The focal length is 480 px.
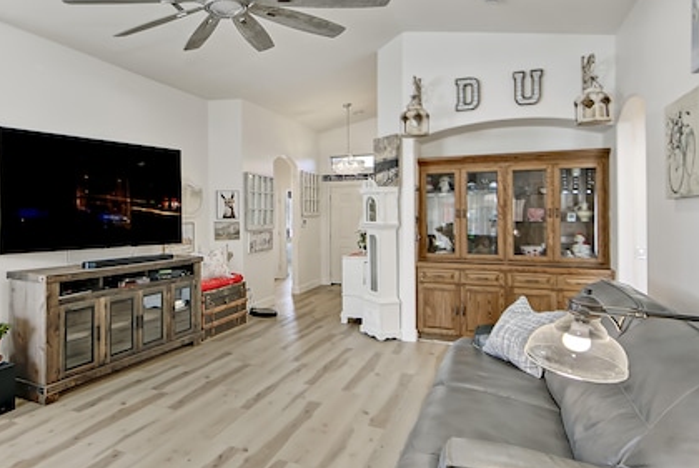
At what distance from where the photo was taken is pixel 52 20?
11.8 ft

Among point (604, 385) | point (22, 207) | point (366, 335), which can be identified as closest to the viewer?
point (604, 385)

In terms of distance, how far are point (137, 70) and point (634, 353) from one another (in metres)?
4.93

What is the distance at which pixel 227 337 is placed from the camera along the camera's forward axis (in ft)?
17.5

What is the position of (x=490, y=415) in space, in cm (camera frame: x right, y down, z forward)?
(63, 84, 230)

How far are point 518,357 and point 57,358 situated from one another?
127 inches

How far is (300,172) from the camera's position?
847cm

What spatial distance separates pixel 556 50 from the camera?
499cm

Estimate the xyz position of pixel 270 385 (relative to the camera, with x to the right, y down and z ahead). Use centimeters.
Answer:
(-66, 124, 387)

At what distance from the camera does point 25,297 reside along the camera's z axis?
343 centimetres

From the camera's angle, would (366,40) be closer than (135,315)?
No

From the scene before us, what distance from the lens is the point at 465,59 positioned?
509 cm

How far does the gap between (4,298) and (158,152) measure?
7.17 feet

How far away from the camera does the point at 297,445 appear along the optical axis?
2.88m

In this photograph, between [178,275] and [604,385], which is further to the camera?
[178,275]

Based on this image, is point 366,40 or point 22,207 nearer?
point 22,207

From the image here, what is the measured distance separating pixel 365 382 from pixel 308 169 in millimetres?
5569

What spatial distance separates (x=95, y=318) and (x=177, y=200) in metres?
1.93

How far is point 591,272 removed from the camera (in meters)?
5.12

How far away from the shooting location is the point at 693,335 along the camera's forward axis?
2.01 m

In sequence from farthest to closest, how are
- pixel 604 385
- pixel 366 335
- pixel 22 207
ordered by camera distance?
pixel 366 335
pixel 22 207
pixel 604 385

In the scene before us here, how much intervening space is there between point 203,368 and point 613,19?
4.71 m

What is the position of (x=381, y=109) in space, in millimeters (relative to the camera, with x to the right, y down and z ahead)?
(324, -1367, 5431)
